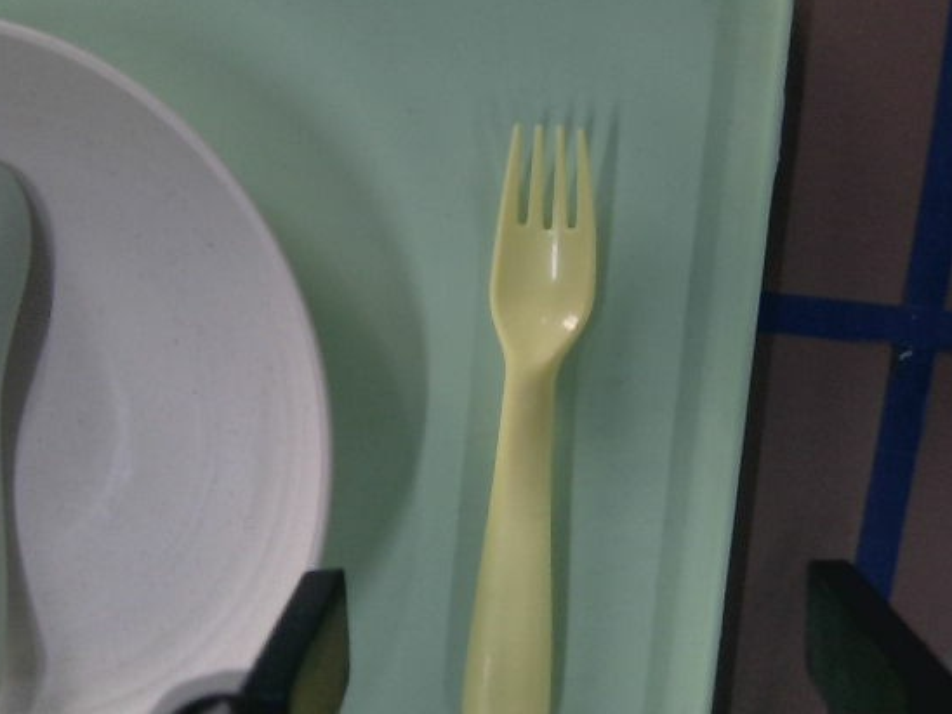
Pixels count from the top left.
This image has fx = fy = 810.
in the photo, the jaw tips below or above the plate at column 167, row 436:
Below.
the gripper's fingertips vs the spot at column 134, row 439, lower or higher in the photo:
Lower.
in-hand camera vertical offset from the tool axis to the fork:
Up 5.9 cm.
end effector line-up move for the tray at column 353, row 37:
Left 5.2 cm and up 11.8 cm.
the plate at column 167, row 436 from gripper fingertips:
11.2 cm.
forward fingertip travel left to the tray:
5.0 cm.
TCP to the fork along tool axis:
4.0 cm.
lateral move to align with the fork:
Left 0.5 cm.
